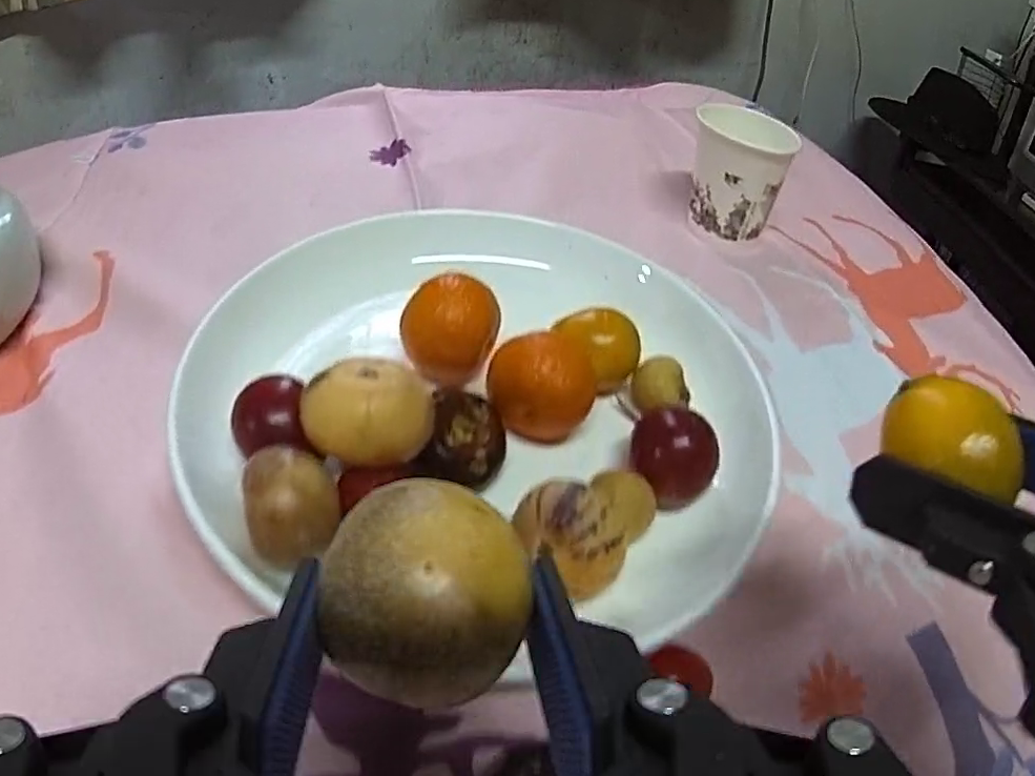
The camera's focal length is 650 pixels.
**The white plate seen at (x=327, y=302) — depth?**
32.0cm

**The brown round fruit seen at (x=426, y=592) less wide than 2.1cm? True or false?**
false

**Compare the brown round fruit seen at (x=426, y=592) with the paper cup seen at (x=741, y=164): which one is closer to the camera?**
the brown round fruit

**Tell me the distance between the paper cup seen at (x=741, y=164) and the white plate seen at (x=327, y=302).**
26.3cm

